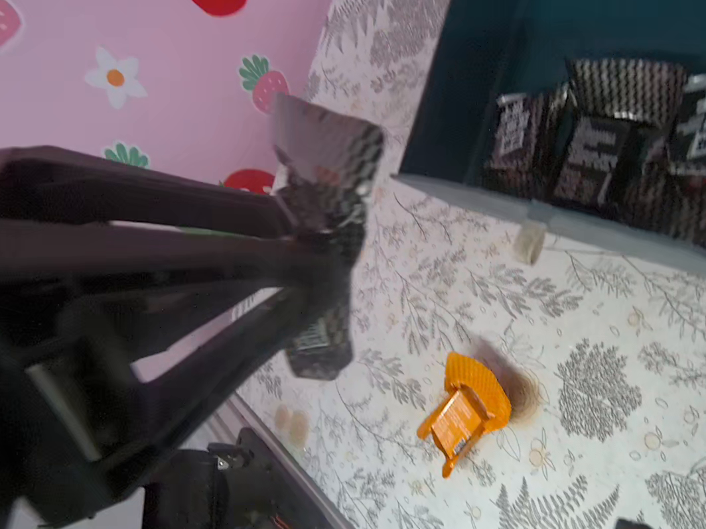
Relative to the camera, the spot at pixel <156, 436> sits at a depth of 11 centimeters.
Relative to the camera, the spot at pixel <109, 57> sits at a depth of 65 centimeters.
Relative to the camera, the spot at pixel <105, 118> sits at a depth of 66 centimeters.
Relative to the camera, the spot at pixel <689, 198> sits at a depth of 19 centimeters.
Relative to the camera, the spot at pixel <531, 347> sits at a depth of 32 centimeters.
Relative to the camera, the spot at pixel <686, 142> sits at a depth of 18 centimeters.
